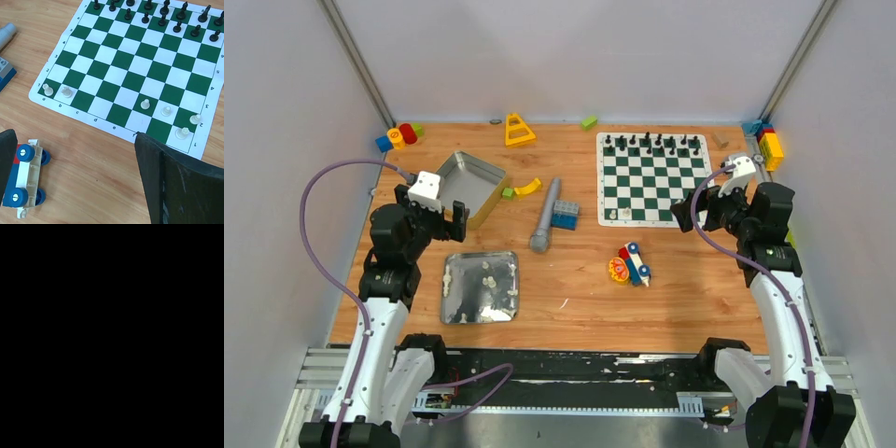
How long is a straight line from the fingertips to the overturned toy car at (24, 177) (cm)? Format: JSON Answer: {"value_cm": 19.6}
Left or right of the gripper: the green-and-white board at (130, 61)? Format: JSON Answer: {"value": "right"}
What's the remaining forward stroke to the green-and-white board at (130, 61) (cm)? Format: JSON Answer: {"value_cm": 25.3}
